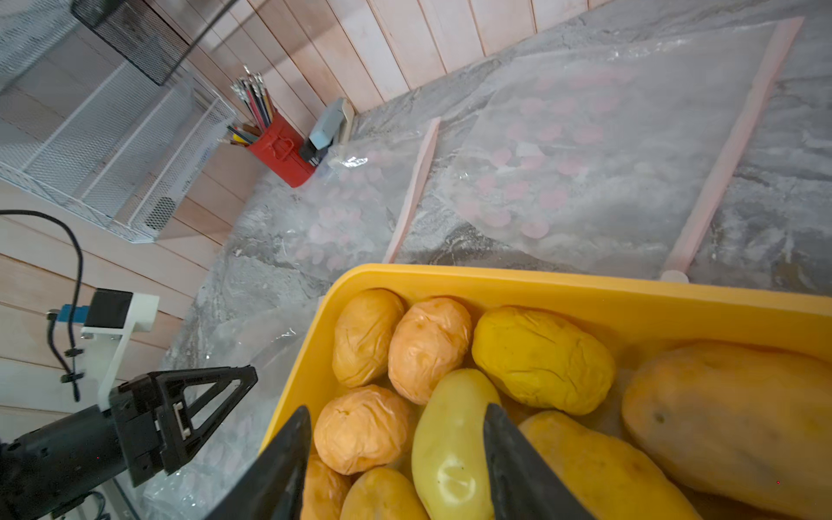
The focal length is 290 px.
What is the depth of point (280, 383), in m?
0.385
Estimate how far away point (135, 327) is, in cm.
25.2
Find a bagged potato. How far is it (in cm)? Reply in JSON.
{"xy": [431, 336], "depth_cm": 23.1}
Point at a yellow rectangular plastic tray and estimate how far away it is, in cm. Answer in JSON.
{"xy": [642, 316], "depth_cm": 17.0}
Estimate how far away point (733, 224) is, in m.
0.204
